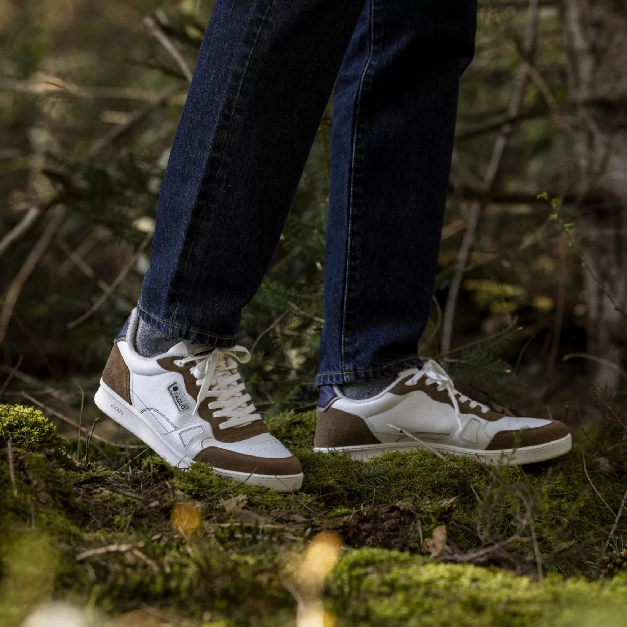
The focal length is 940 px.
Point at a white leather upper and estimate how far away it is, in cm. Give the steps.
Pixel: (428, 420)
Endpoints: (332, 405), (547, 424)
Size in the image = sqrt((547 - 332)^2 + (424 - 405)^2) = 216 px
True size ≈ 25.3 cm
Depth = focal length * true size / size in the image = 940 * 25.3 / 216 = 110.1 cm
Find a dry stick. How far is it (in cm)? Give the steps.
Pixel: (112, 284)
Endpoints: (73, 327), (151, 233)
Size in the image = sqrt((151 - 73)^2 + (327 - 233)^2) = 122 px
True size ≈ 19.0 cm
Depth = focal length * true size / size in the image = 940 * 19.0 / 122 = 146.4 cm
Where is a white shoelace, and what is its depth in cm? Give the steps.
Pixel: (223, 385)
Endpoints: (208, 354), (243, 426)
Size in the image = sqrt((243 - 208)^2 + (426 - 354)^2) = 80 px
True size ≈ 8.5 cm
Depth = focal length * true size / size in the image = 940 * 8.5 / 80 = 99.9 cm
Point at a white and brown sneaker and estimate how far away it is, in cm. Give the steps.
Pixel: (432, 424)
Endpoints: (318, 410), (570, 437)
Size in the image = sqrt((570 - 318)^2 + (437 - 410)^2) = 253 px
True size ≈ 29.8 cm
Depth = focal length * true size / size in the image = 940 * 29.8 / 253 = 110.7 cm
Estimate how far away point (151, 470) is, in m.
0.955
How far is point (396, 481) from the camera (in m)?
1.031
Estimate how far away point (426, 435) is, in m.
1.122
